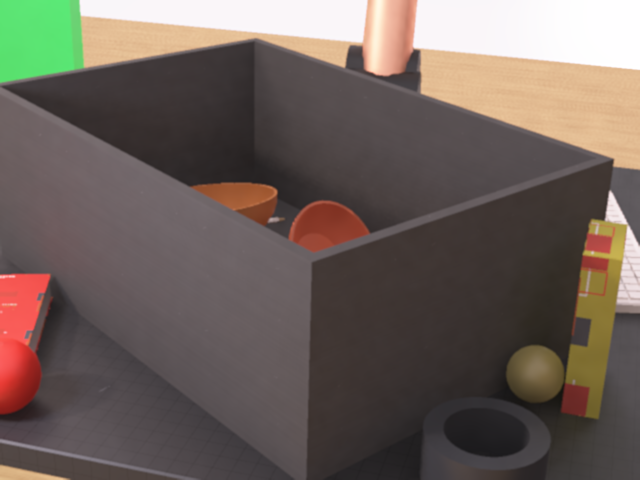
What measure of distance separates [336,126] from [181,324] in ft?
1.48

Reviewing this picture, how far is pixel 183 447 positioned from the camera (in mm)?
1008

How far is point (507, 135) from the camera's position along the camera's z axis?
3.908 ft

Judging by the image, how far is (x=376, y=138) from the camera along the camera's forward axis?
135.8cm

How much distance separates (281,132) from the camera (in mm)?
1507

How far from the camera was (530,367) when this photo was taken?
41.85 inches

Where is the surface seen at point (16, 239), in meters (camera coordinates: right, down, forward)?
(-0.368, -0.001, 1.322)

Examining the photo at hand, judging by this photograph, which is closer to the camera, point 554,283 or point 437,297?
point 437,297

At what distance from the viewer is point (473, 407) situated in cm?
99.4

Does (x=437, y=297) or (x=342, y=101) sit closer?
(x=437, y=297)

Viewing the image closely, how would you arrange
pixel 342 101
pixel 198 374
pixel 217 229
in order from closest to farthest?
1. pixel 217 229
2. pixel 198 374
3. pixel 342 101

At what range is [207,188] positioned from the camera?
1.41 meters

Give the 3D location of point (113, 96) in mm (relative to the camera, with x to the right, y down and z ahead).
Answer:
(-262, -182, 1385)

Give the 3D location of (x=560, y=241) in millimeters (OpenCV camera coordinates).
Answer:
(241, 2, 1092)

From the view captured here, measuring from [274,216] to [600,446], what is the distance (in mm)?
615

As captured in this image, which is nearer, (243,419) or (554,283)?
(243,419)

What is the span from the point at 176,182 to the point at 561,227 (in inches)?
15.06

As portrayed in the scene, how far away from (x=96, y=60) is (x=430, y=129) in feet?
14.16

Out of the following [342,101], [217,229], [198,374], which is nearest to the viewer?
[217,229]

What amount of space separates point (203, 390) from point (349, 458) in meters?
0.17

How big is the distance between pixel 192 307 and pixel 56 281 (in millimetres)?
294

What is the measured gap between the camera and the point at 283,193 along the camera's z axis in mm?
1540

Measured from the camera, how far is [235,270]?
0.96 meters
